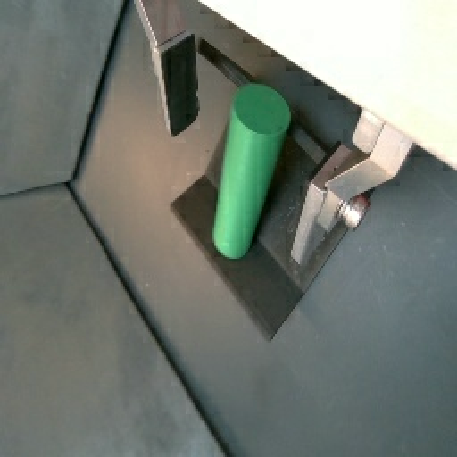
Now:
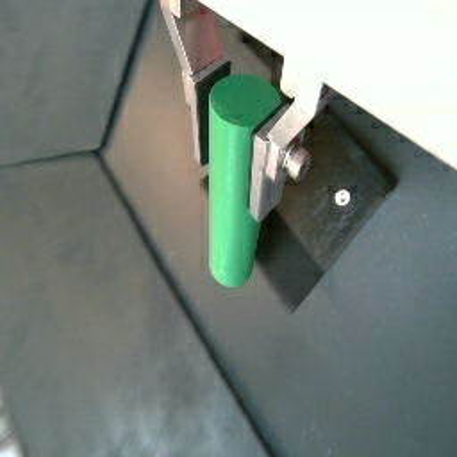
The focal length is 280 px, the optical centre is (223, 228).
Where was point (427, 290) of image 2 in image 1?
[411, 304]
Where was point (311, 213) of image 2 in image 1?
[286, 230]
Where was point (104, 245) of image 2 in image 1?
[74, 280]
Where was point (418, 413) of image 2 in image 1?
[413, 442]
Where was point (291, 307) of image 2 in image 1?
[270, 334]
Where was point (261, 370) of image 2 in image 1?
[244, 406]
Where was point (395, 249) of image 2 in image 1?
[375, 262]
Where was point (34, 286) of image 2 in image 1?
out of view
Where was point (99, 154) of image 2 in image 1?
[70, 186]
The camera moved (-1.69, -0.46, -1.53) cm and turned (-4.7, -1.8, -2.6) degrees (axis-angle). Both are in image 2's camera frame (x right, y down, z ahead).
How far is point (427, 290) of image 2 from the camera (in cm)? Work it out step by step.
In image 1: (411, 304)
Lens distortion: small, but non-square pixels can throw off triangulation
Depth by eye ≈ 20.3 cm
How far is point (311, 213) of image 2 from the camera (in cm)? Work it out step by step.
In image 1: (286, 230)
Lens distortion: small
Without the rotation = (286, 230) rotated by (4.7, 1.8, 2.6) degrees = (296, 210)
Parallax in x = 296 - 311 = -15 px
Pixels from centre = 296 - 223 = 73 px
Depth = (focal length * move right - pixels from centre * move ahead) / parallax = (280 * (-1.69) - 73 * (-1.53)) / (-15) = (-473.2 - (-111.69)) / (-15) = -361.51 / (-15) = 24.1 cm
